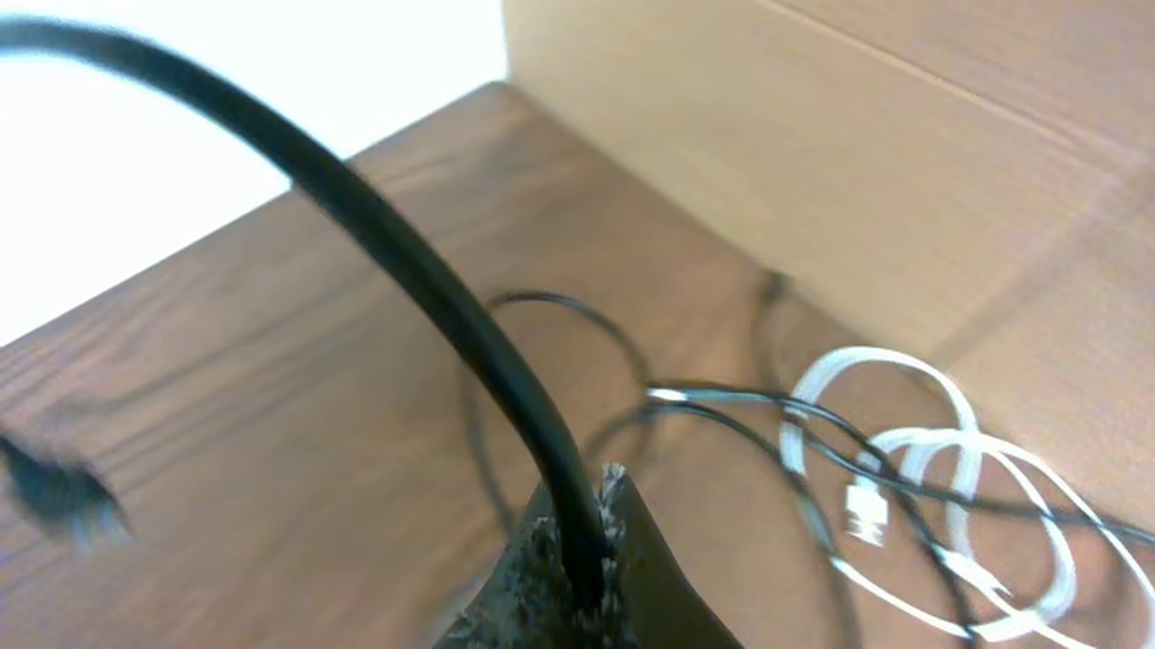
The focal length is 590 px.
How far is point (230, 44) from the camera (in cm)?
34.0
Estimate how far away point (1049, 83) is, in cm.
24.1
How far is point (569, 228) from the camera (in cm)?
43.0
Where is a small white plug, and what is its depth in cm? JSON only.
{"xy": [868, 505], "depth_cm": 32.2}
